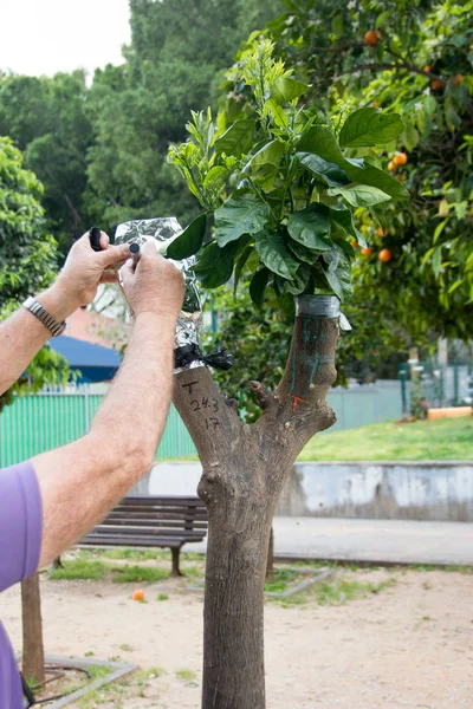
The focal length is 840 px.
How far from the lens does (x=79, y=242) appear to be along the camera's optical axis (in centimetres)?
220

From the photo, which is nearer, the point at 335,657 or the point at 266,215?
the point at 266,215

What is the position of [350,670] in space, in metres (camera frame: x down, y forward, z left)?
(1.94, 5.17, -0.70)

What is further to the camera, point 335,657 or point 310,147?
point 335,657

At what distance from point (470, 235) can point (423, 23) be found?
206cm

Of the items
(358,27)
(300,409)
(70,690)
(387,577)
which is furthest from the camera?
(387,577)

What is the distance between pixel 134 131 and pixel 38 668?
17966 mm

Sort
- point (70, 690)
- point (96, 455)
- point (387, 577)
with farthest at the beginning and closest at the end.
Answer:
point (387, 577) > point (70, 690) > point (96, 455)

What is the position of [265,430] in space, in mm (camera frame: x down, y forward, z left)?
(234, 2590, -89)

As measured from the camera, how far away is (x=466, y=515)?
11039 millimetres

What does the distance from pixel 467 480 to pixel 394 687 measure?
6.39m

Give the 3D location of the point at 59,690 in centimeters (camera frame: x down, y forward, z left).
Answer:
(198, 495, 104)

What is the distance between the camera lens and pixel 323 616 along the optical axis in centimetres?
662

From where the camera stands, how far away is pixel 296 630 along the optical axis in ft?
20.4

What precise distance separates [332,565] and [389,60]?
4.95 metres

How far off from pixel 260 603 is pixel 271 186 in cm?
121

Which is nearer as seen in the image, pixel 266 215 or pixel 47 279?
pixel 266 215

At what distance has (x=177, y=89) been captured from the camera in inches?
824

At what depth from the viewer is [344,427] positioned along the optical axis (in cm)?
2256

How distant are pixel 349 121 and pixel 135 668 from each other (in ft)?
13.5

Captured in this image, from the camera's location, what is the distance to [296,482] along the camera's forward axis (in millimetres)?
12102

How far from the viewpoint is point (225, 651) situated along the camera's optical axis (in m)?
2.43

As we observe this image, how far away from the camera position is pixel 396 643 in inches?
227
